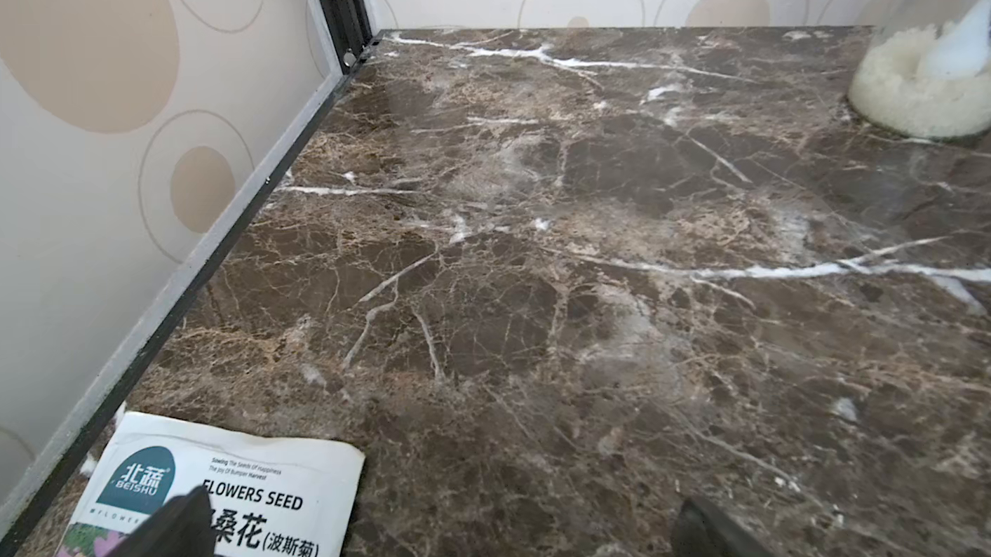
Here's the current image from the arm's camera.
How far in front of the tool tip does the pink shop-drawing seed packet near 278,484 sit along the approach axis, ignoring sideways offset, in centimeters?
6 cm

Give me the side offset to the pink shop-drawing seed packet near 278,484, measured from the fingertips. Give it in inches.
Left by 2 in

